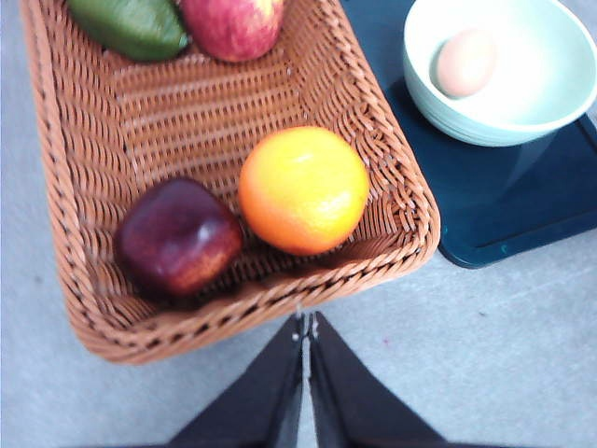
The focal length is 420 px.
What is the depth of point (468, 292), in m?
0.289
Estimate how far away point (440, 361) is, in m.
0.270
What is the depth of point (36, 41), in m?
0.255
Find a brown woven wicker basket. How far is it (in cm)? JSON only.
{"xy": [125, 125], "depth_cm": 29.8}
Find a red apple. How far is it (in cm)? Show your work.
Position in the image: (235, 30)
Opposite edges: (189, 30), (279, 30)
Apparent size = 279 − 189 = 90 px
Actual size ≈ 6.2 cm
Distance from the camera = focal length × actual size / apparent size = 420 × 6.2 / 90 = 28.9 cm
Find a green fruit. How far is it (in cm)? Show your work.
Position in the image: (144, 30)
Opposite edges: (85, 30), (184, 30)
Apparent size = 184 − 85 = 99 px
Actual size ≈ 6.8 cm
Distance from the camera = focal length × actual size / apparent size = 420 × 6.8 / 99 = 28.8 cm
